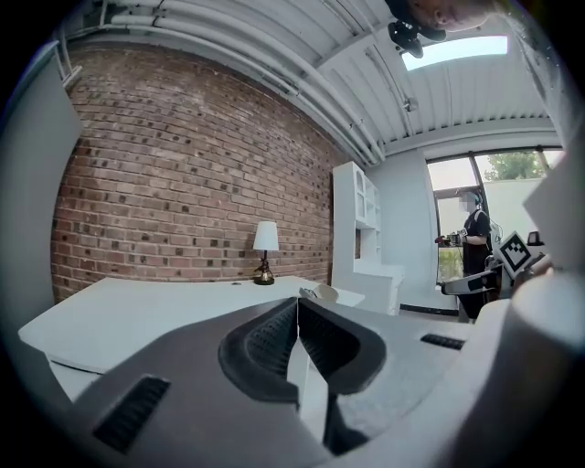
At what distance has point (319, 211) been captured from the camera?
1.370 metres

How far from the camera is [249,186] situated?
89.1cm

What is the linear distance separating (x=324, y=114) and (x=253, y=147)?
3.483 feet

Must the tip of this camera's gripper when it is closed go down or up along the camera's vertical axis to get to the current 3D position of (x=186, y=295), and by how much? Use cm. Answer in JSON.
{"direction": "down", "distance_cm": 21.6}

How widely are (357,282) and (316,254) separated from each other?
1.526ft

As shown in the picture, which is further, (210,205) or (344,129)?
(344,129)

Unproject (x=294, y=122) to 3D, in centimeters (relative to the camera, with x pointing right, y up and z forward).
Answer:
(0.5, 112.2, 119.8)

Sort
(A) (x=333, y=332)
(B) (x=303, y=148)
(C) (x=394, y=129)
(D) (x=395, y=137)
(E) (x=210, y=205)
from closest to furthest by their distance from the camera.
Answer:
(A) (x=333, y=332) < (E) (x=210, y=205) < (B) (x=303, y=148) < (C) (x=394, y=129) < (D) (x=395, y=137)

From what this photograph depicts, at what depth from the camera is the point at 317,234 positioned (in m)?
1.340

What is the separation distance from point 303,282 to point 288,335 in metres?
0.820

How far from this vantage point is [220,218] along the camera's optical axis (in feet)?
2.500

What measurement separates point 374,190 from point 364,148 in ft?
2.166

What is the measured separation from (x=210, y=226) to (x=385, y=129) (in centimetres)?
274.8

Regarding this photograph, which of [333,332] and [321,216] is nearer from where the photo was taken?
[333,332]

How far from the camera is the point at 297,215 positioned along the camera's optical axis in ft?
3.841

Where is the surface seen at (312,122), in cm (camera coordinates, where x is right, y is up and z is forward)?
(21.4, 131.1, 139.2)

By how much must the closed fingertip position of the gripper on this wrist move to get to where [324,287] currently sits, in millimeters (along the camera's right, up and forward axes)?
(134, -203, 497)

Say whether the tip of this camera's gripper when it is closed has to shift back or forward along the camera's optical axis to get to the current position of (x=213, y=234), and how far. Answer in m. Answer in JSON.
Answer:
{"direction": "forward", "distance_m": 0.622}

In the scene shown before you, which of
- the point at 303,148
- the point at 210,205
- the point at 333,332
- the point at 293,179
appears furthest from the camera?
the point at 303,148

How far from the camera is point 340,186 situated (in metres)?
1.392

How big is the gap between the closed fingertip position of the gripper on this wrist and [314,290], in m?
0.575

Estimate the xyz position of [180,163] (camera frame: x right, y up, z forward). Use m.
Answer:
(-0.638, 0.389, 0.598)

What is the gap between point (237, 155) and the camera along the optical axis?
82.6 cm

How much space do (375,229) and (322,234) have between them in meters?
0.844

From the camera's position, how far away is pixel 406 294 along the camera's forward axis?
1.616 m

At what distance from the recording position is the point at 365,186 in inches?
56.74

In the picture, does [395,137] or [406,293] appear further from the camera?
[395,137]
